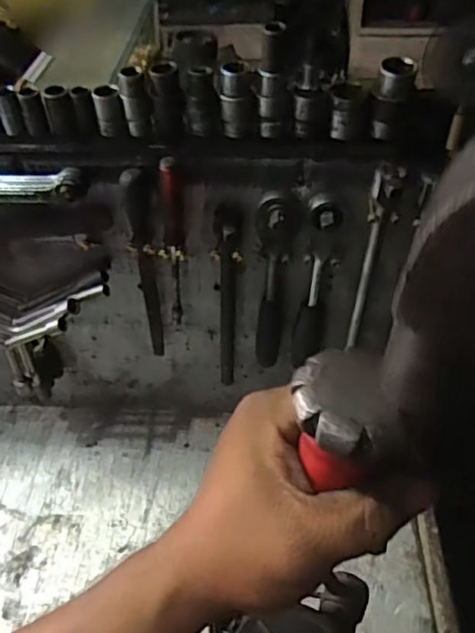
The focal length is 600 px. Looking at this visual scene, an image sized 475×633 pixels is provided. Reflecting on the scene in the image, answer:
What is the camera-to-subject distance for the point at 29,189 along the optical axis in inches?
22.47

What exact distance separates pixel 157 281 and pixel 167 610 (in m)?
0.430

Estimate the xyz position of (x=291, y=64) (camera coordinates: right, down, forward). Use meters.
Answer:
(0.242, -1.135, 2.729)

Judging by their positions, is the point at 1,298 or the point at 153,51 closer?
the point at 1,298

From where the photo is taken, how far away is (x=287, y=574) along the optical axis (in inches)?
9.66

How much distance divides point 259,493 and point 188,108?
389mm

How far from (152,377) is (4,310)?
0.218 m

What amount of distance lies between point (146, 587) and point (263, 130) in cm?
40.6

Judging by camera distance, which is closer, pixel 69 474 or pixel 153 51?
pixel 69 474

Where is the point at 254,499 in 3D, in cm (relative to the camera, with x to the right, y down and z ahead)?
(0.7, 7.9, 25.8)

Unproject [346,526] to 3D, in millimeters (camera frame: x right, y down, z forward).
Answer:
(43, 84, 240)

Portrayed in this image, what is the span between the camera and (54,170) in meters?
0.582

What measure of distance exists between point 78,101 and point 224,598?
17.58 inches

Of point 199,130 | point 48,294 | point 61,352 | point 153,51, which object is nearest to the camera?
point 199,130

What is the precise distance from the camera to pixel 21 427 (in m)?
0.838

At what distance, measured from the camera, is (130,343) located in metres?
0.758

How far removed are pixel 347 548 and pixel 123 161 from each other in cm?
44.0

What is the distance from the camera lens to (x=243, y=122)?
0.542 m

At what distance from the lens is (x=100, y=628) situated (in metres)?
0.270

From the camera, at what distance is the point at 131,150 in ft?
1.865

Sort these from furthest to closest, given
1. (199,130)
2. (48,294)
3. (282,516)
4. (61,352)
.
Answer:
(61,352) > (48,294) > (199,130) > (282,516)

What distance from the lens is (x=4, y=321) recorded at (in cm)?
66.8
